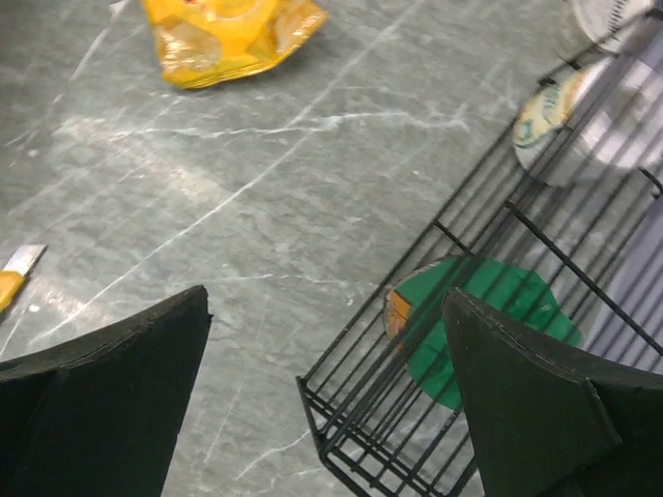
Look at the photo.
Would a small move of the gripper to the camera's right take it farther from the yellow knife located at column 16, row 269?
Yes
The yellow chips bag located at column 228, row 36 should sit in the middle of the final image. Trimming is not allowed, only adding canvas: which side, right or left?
Left
